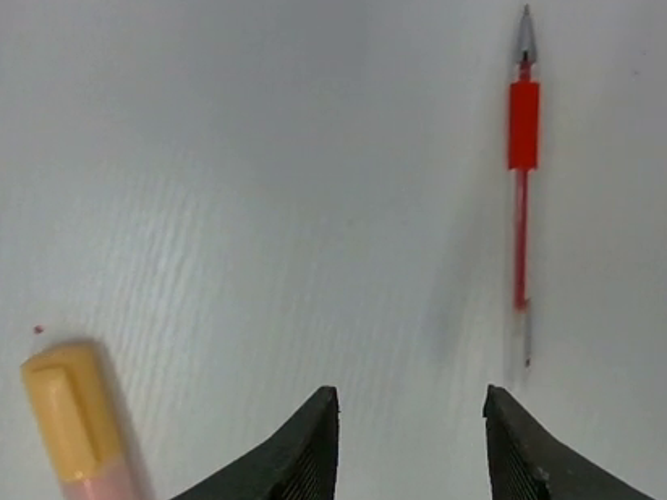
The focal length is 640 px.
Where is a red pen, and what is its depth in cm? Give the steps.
Location: (523, 96)
Edges: (517, 360), (526, 5)
Size in the image = sqrt((526 - 517)^2 + (360 - 5)^2) = 355 px
Real size ≈ 12.7 cm
Distance = focal length * real size / size in the image = 640 * 12.7 / 355 = 22.9 cm
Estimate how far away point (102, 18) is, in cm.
20.8
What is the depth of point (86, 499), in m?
0.226
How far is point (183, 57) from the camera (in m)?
0.213
